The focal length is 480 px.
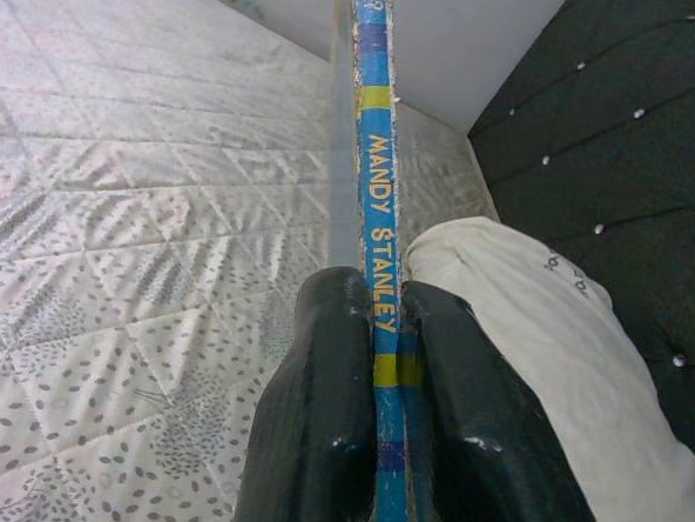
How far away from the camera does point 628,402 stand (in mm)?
533

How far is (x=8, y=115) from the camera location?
610 millimetres

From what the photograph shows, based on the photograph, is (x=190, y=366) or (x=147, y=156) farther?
(x=147, y=156)

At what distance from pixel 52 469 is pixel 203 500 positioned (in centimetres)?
12.2

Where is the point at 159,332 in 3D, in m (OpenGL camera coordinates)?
(-0.199, -0.075, -0.502)

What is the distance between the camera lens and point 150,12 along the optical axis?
3.347 feet

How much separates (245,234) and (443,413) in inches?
25.09

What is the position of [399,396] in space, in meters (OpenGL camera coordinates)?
(0.010, -0.025, -0.086)

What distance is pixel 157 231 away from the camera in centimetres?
59.9

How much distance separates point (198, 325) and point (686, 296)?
2.253 feet

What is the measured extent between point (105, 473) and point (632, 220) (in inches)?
33.86

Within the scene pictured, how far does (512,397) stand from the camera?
0.210ft

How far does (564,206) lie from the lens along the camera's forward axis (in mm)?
985

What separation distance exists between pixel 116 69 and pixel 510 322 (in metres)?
0.747

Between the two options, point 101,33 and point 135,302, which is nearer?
point 135,302

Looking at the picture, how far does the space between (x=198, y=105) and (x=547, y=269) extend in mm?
655

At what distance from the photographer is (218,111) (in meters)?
0.875

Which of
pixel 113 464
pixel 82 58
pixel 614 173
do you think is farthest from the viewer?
pixel 614 173

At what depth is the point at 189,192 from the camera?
0.679m

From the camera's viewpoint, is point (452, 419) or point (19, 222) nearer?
point (452, 419)

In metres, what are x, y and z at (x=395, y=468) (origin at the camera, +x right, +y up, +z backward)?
(0.008, -0.036, -0.083)

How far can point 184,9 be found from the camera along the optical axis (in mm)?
1119

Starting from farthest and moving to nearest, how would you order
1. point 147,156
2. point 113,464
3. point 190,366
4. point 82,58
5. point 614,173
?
point 614,173
point 82,58
point 147,156
point 190,366
point 113,464
